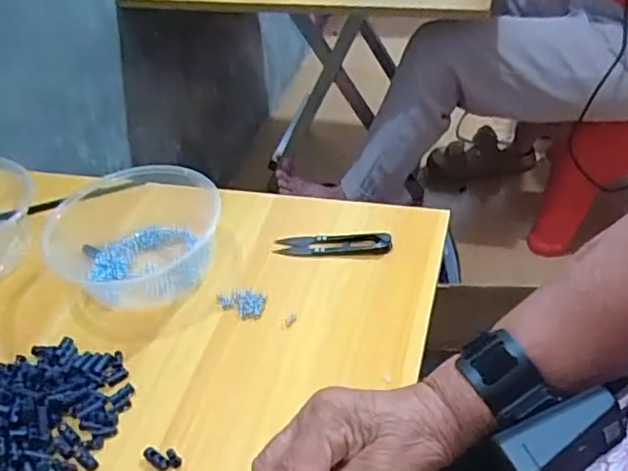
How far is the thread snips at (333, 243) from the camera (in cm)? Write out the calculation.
Edge pixels: (275, 247), (392, 243)
Actual size ≈ 10.3 cm
Size in pixels = √((392 - 275)² + (247 - 243)²) = 117 px
Focal length ≈ 590 px
Depth = focal length × actual size / size in pixels = 590 × 10.3 / 117 = 51.9 cm
